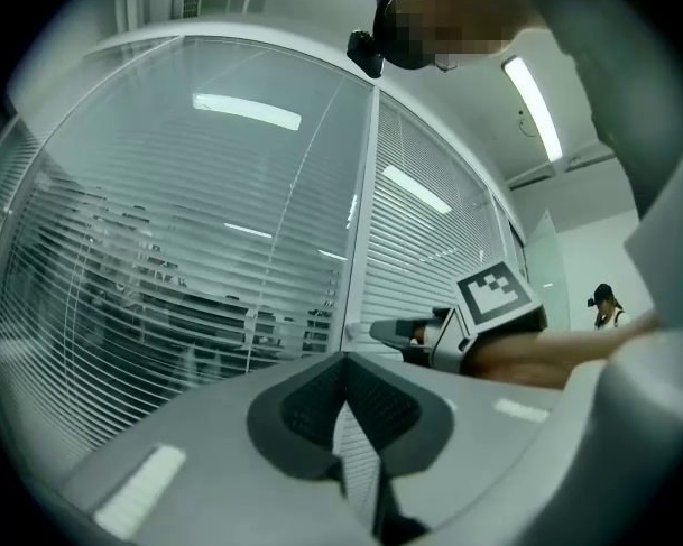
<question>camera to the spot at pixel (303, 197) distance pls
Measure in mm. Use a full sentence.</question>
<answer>The spot at pixel (303, 197) appears at a camera distance of 343 mm.</answer>
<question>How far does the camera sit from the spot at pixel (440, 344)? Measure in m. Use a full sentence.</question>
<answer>The camera is separated from the spot at pixel (440, 344) by 0.133 m.</answer>
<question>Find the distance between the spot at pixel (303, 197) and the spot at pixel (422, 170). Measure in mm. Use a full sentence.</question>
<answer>distance from the spot at pixel (303, 197) to the spot at pixel (422, 170) is roughly 528 mm</answer>
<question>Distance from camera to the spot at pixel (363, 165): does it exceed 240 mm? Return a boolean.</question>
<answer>True</answer>
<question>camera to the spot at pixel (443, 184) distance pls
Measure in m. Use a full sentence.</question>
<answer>The z-distance from the camera to the spot at pixel (443, 184) is 0.633 m.</answer>
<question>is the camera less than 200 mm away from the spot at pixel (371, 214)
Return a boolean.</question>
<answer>False</answer>
